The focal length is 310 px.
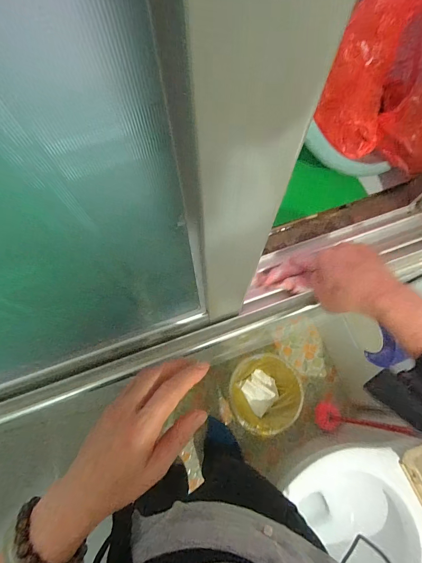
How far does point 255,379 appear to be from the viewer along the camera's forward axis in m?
1.18

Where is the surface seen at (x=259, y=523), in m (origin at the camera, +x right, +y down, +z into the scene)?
(0.057, 0.285, 0.366)

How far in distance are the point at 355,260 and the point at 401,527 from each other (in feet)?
2.93

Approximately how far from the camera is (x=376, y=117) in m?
0.41

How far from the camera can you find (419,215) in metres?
0.47

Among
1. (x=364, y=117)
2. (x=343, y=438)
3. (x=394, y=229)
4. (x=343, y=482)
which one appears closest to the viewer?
(x=364, y=117)

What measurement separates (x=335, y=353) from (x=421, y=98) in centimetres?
107.2

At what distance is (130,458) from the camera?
0.781 feet

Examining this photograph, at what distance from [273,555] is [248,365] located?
0.78 meters

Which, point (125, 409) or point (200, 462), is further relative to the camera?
point (200, 462)

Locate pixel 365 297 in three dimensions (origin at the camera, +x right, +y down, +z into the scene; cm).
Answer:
(14.8, 1.6, 29.8)

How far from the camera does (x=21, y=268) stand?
0.41 meters

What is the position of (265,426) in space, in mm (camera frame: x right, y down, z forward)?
(174, 467, 997)

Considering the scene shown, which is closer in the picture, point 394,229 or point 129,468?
point 129,468

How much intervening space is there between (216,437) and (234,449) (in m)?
0.08

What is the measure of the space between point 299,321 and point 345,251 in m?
1.02

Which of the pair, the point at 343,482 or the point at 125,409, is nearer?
the point at 125,409

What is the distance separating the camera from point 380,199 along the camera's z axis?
53.3cm

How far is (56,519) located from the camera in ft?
0.78

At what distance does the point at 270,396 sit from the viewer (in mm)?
1139

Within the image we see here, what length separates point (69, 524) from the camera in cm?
23.2

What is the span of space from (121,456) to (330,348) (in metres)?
1.19

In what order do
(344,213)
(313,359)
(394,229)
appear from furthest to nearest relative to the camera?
1. (313,359)
2. (344,213)
3. (394,229)
